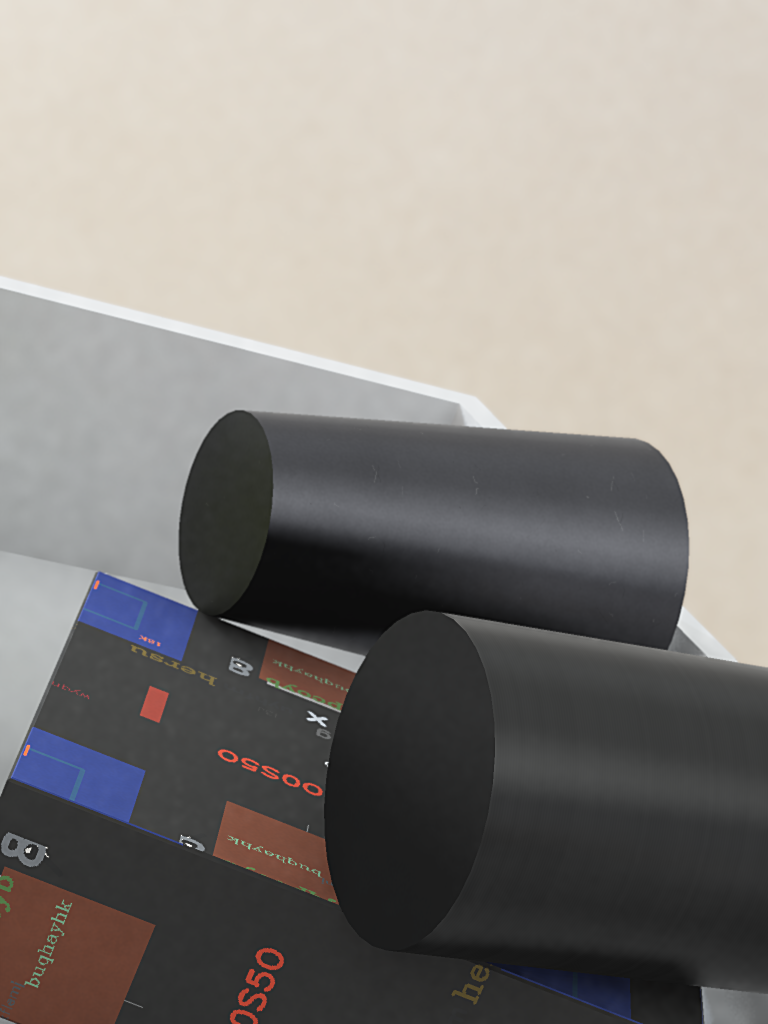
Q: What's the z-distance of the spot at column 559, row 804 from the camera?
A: 26.1 inches
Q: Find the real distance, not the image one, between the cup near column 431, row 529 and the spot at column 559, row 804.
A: 6.3 inches
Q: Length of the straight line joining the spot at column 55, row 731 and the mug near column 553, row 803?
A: 4.6 inches
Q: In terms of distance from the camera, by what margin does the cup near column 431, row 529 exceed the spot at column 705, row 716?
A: 5.0 inches
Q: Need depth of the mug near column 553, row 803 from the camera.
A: 26.1 inches
